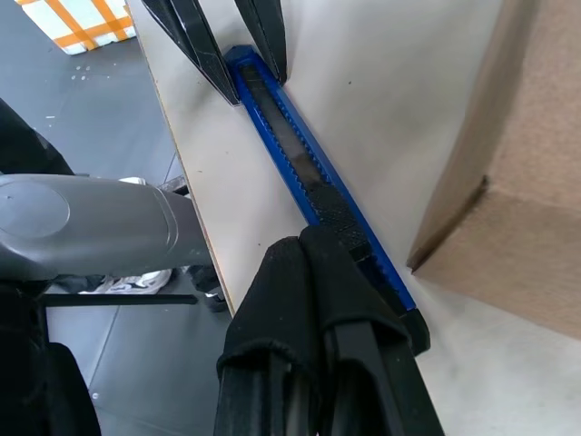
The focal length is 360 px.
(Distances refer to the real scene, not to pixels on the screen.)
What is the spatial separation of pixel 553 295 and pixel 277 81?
0.118 metres

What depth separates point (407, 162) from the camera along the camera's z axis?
0.125 m

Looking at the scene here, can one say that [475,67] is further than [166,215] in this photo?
No

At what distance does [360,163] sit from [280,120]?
1.37 inches

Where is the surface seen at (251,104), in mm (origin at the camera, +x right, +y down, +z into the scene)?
(-12, -43, 140)

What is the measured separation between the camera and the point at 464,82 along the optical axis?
132 millimetres

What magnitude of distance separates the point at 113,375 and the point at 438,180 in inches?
38.00

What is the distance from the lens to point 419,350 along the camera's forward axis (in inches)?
3.83

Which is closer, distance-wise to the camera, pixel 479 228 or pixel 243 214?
pixel 479 228

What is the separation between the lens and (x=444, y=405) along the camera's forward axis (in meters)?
0.096

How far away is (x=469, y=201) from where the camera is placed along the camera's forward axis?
0.058 meters

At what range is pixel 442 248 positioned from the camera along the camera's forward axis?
78mm

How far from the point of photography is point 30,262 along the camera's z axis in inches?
10.33

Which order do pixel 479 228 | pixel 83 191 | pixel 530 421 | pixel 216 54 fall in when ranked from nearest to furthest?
pixel 479 228 → pixel 530 421 → pixel 216 54 → pixel 83 191

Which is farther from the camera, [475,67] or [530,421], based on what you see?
[475,67]

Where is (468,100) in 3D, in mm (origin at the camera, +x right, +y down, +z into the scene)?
(68, -42, 128)

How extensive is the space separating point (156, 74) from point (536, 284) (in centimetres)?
17.1

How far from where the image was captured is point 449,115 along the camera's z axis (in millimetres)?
128

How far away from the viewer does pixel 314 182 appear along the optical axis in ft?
0.406

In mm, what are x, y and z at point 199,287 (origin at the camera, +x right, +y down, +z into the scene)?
(-193, 170, 829)

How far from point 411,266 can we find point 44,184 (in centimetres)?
28.8

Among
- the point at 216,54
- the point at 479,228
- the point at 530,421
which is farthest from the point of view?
the point at 216,54
